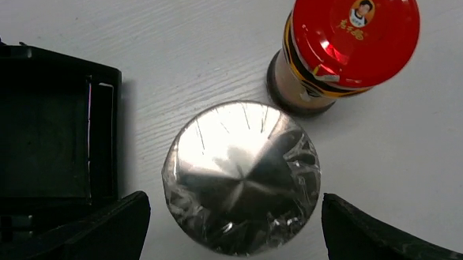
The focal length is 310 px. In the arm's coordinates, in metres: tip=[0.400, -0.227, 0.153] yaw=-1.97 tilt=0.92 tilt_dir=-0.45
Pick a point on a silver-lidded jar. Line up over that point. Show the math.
Silver-lidded jar: at (241, 169)
Going straight down, the gripper lands at: (234, 199)
Gap right in the picture ≈ 0.002 m
Gap up in the picture ≈ 0.015 m
Picture right, in the arm's axes = (cos(yaw), sin(yaw)) = (cos(-1.97), sin(-1.97)) = (-0.389, -0.921)
Picture up, in the arm's axes = (-sin(yaw), cos(yaw)) = (0.921, -0.389)
Move = gap right * picture right + gap up * picture up = 0.002 * (-0.389, -0.921) + 0.015 * (0.921, -0.389) = (0.013, -0.008) m
New position = tip + move = (0.400, -0.227) + (0.013, -0.008) = (0.413, -0.235) m
Distance to move = sqrt(0.013^2 + (-0.008)^2) = 0.015 m
Lined up before moving (within 0.02 m)? 0.015 < 0.02, so yes
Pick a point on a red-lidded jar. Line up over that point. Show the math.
Red-lidded jar: at (351, 28)
Going straight down, the gripper lands at: (234, 199)
Gap right in the picture ≈ 0.057 m
Gap up in the picture ≈ 0.085 m
Picture right, in the arm's axes = (cos(yaw), sin(yaw)) = (cos(-1.97), sin(-1.97)) = (-0.389, -0.921)
Picture up, in the arm's axes = (-sin(yaw), cos(yaw)) = (0.921, -0.389)
Move = gap right * picture right + gap up * picture up = 0.057 * (-0.389, -0.921) + 0.085 * (0.921, -0.389) = (0.056, -0.086) m
New position = tip + move = (0.400, -0.227) + (0.056, -0.086) = (0.456, -0.313) m
Distance to move = sqrt(0.056^2 + (-0.086)^2) = 0.103 m
Lined up before moving (within 0.02 m)? 0.103 >= 0.02, so no
